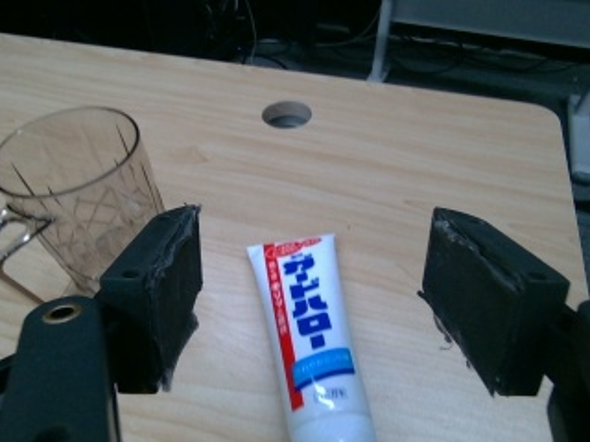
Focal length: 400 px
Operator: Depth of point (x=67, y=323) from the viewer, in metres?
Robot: 0.061 meters
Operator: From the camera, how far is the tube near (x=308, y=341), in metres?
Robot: 0.202 meters
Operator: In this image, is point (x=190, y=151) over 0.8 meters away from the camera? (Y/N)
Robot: N
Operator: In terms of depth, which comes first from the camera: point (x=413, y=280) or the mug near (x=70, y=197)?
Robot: the mug near (x=70, y=197)
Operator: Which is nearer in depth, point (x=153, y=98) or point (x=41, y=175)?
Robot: point (x=41, y=175)
